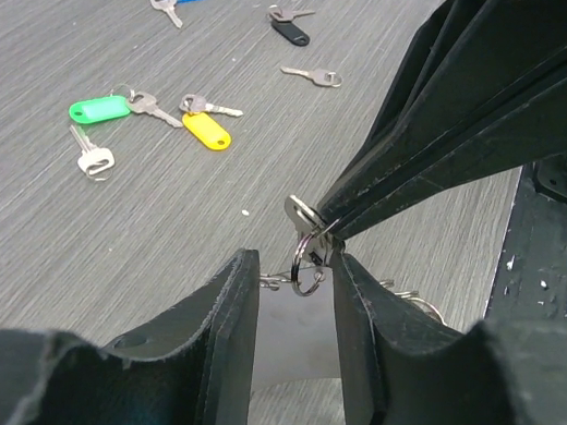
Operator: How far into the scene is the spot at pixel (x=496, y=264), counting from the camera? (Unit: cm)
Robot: Its depth is about 32.5 cm.
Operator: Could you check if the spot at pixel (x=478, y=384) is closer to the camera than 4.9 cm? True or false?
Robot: true
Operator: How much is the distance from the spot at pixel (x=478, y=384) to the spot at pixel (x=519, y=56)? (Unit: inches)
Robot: approx 3.1 in
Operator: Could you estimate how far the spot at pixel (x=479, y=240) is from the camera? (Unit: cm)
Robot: It's about 33.5 cm away.
